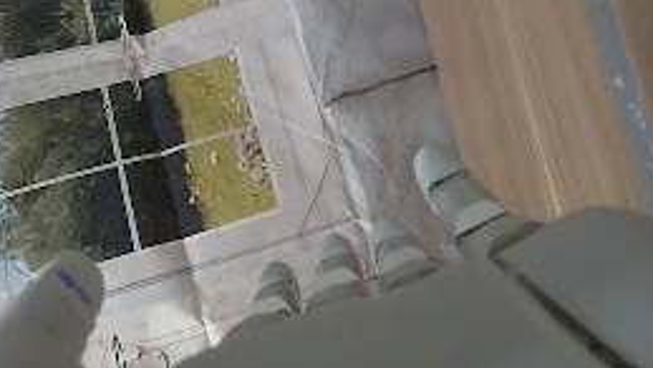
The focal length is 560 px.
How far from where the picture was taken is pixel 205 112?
499 mm

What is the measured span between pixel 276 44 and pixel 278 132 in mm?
78

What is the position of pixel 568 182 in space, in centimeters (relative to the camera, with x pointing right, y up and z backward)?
(12.8, 0.1, -32.7)

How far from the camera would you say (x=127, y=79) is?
1.628ft

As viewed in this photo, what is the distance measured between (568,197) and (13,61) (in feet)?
1.497

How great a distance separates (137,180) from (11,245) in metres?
0.116

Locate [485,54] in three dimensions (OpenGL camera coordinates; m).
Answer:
(0.105, 0.082, -0.400)

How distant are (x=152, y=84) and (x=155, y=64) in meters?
0.019

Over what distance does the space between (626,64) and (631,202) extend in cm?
6.0

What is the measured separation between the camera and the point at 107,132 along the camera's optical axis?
1.566 ft

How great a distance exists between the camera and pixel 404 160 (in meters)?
0.509

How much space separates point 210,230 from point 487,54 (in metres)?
0.250

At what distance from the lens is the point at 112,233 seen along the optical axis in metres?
0.456

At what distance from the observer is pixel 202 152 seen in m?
0.489

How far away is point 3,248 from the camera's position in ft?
1.443

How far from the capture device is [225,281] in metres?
0.466

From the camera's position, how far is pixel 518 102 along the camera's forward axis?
36.5 cm

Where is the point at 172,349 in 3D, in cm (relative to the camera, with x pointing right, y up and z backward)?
(-12.8, -12.4, -45.1)
